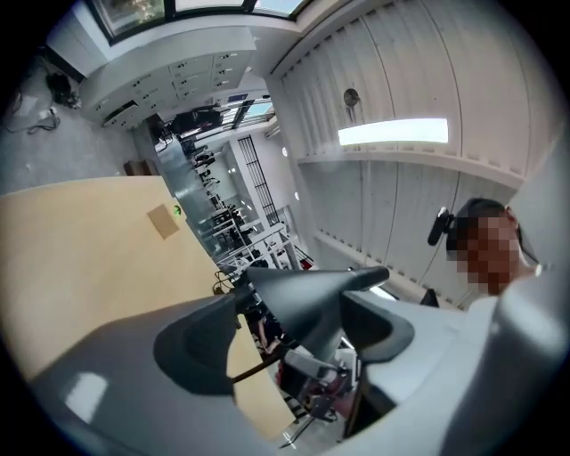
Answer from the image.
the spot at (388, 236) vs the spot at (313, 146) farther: The spot at (313, 146)
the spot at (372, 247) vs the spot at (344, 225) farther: The spot at (344, 225)
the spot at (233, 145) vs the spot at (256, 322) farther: The spot at (233, 145)
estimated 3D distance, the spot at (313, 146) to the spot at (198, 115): 7.0 feet
